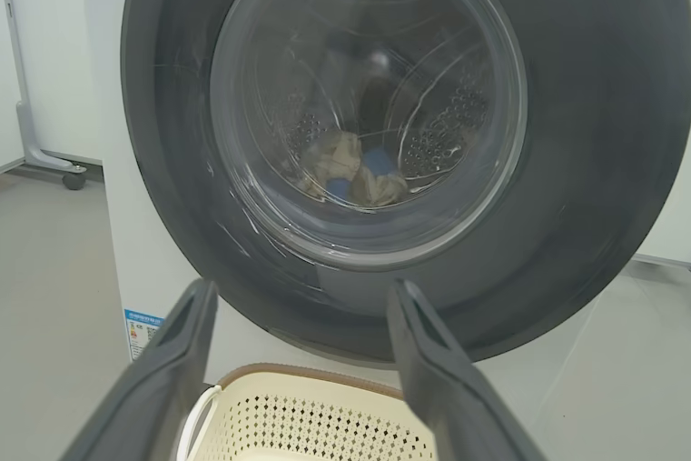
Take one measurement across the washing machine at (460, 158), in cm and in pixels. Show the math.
Real size ≈ 53.4 cm
Edges: (103, 158), (680, 158)
Size in pixels = 680 − 103 = 577 px
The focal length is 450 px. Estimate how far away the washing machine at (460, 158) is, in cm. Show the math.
Distance from the camera = focal length × real size ÷ size in pixels = 450 × 53.4 ÷ 577 = 41.6 cm
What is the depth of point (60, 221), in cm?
113.8
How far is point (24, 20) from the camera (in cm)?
110.0
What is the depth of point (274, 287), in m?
0.512
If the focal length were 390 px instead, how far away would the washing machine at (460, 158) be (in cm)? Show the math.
Distance from the camera = focal length × real size ÷ size in pixels = 390 × 53.4 ÷ 577 = 36.1 cm
